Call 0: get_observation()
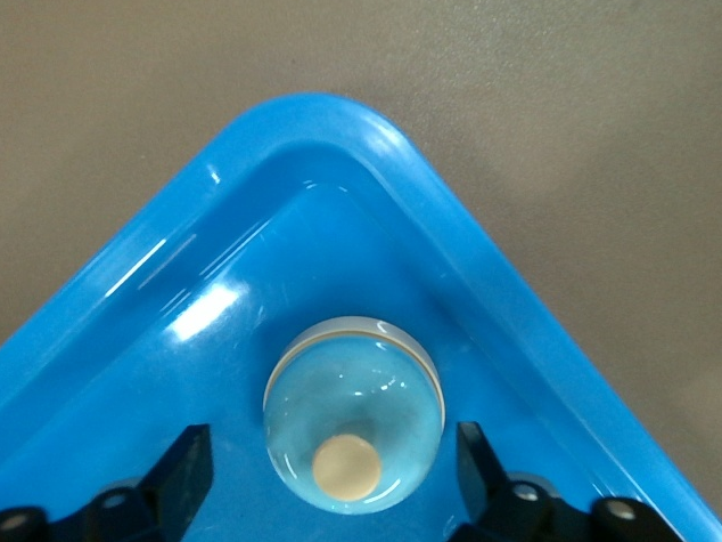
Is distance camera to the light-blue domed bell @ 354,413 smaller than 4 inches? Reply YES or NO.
NO
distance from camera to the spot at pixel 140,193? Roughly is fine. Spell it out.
Six inches
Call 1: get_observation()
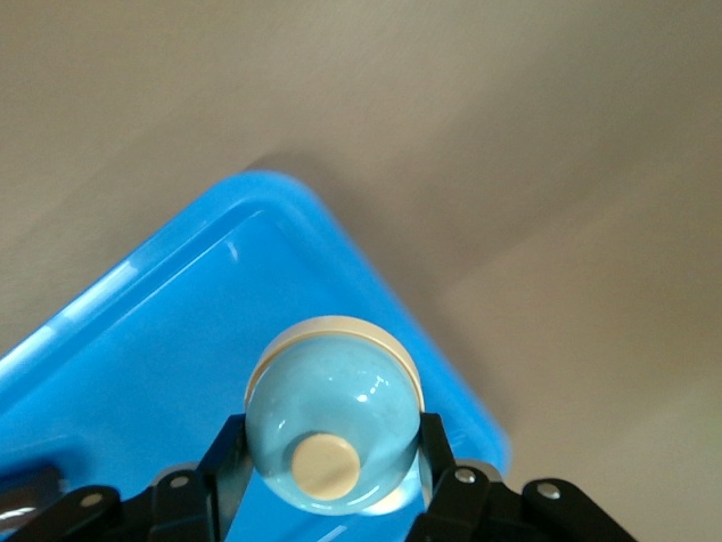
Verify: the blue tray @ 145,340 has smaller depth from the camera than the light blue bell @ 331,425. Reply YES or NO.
NO
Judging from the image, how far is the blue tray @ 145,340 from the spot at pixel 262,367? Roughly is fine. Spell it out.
Six inches
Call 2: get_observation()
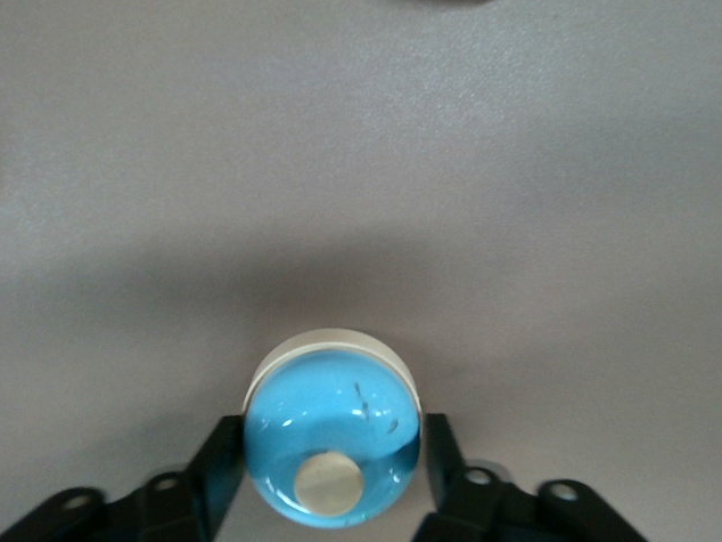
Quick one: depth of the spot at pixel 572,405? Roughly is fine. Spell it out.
Six inches
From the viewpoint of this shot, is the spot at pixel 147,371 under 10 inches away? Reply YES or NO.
YES
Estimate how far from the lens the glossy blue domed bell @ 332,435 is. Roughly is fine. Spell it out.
Five inches
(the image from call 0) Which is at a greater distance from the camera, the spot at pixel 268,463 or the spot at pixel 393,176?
The spot at pixel 268,463
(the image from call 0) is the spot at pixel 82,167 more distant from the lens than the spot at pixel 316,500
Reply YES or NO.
YES
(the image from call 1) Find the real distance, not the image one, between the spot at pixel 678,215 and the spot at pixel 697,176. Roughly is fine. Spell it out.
One inch
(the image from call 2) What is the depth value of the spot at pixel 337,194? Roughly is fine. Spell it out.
Six inches
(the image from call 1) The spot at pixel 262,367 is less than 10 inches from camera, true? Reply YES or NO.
YES
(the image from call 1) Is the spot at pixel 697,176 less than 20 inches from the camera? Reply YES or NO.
YES
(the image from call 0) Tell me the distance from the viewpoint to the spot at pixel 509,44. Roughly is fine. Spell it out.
Six inches
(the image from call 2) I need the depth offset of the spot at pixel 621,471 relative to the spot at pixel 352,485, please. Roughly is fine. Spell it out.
Two inches
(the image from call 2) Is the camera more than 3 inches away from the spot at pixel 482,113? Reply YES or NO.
YES
